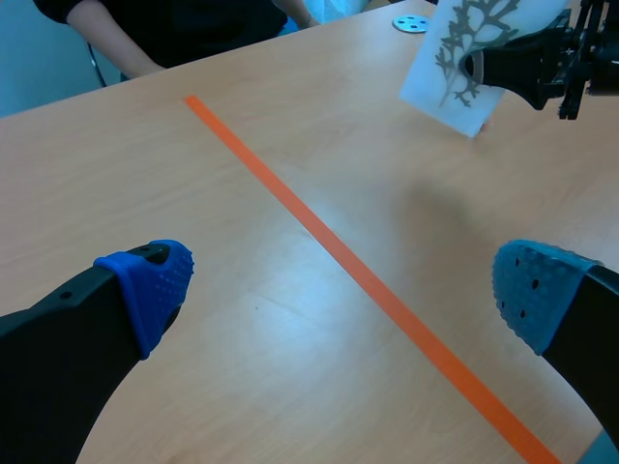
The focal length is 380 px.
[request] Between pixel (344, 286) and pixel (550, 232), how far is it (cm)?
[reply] about 24.5 cm
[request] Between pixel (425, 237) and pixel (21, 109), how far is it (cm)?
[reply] about 99.0 cm
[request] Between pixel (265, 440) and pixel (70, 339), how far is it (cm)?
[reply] about 24.3 cm
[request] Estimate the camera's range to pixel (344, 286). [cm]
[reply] about 36.4 cm
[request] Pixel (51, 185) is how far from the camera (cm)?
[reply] about 43.5 cm
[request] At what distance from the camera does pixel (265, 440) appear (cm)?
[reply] about 27.8 cm
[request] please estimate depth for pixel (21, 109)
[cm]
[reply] about 88.9 cm
